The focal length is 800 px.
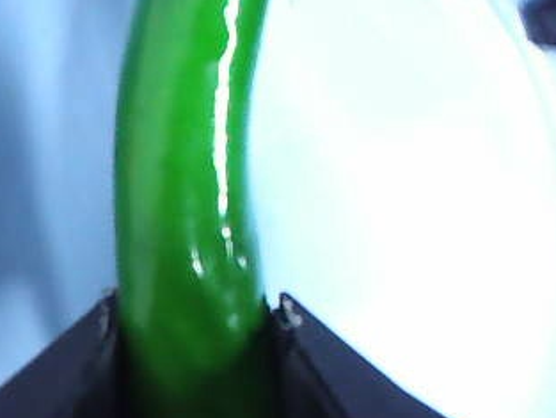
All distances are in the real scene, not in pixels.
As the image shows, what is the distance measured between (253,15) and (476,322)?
133 mm

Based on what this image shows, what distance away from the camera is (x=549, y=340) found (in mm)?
236

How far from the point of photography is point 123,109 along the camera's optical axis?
0.376 feet

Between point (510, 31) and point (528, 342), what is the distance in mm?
86

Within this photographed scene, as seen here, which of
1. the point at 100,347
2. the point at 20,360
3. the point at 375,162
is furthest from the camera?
the point at 375,162

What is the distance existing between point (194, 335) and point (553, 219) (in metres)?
0.155

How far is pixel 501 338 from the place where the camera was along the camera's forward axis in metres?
0.229

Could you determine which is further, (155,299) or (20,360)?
(20,360)

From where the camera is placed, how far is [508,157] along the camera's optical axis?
0.232 meters

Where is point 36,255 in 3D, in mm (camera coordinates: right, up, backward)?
(-55, -11, -181)

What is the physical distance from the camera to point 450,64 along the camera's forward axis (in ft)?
0.740

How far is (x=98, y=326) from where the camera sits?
10.7cm

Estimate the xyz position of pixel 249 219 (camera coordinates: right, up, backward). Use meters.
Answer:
(-0.004, -0.002, -0.116)

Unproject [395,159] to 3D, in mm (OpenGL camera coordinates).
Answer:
(31, 13, -218)

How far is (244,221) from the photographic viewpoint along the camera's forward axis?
0.114m

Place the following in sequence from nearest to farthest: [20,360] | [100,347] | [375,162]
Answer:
[100,347], [20,360], [375,162]

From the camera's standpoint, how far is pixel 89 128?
18.7 cm

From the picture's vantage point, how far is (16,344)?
179 mm

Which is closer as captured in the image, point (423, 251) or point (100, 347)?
point (100, 347)

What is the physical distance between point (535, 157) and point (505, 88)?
0.022 meters

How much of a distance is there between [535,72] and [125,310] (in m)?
0.164
